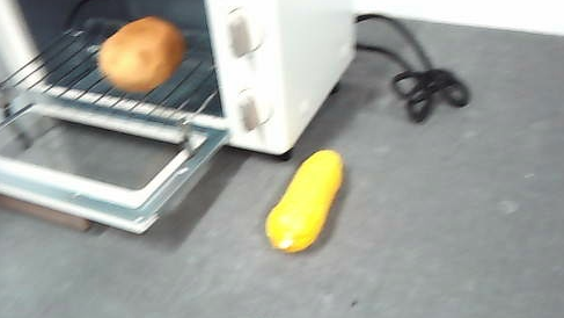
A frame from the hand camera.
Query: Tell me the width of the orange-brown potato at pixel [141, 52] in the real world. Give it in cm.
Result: 8.6 centimeters
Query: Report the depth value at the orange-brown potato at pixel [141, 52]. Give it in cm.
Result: 49.7 centimeters
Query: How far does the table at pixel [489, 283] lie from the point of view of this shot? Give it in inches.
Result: 16.8 inches
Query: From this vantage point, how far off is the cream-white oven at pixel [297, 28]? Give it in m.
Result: 0.472 meters
